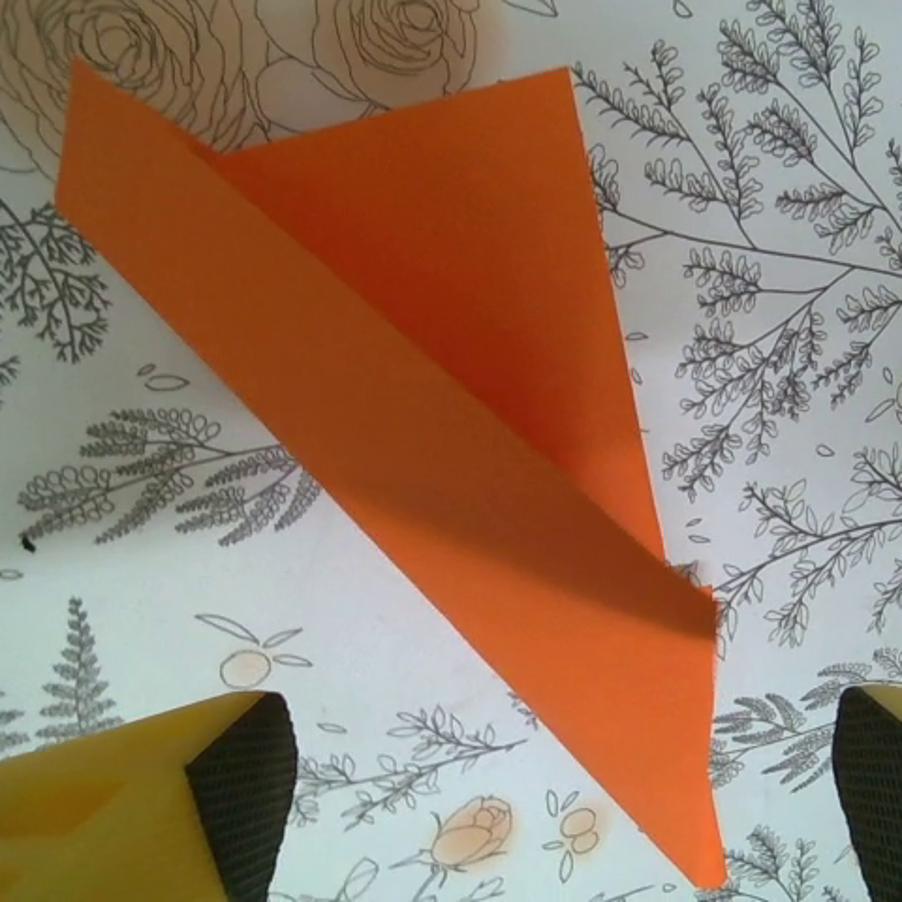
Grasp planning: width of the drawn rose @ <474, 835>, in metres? ~0.020 m
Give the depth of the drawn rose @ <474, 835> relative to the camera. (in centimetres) ~16.2 cm
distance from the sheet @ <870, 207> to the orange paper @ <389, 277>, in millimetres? ~109 mm
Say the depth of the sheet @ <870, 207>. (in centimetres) ~16.0 cm
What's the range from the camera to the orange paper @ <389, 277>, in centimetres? ~11.8 cm
